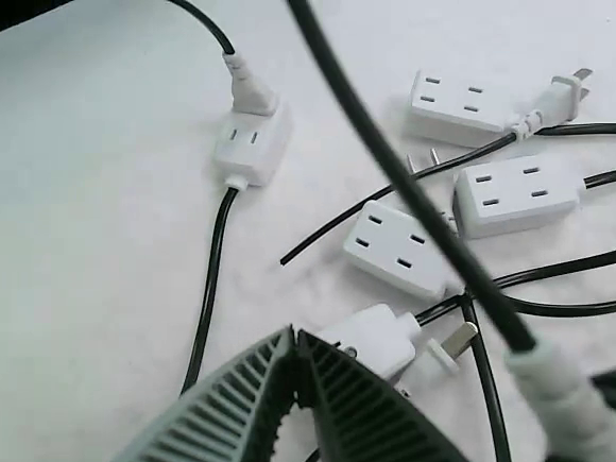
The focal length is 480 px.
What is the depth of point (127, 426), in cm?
21.8
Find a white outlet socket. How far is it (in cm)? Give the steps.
Position in the image: (519, 193)
Endpoints: (456, 204), (583, 183)
Apparent size = √((583 - 456)² + (204 - 183)²) = 129 px
Real size ≈ 6.3 cm
Depth = focal length × real size / apparent size = 480 × 6.3 / 129 = 23.4 cm
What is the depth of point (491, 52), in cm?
27.5
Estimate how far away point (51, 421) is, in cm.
22.4
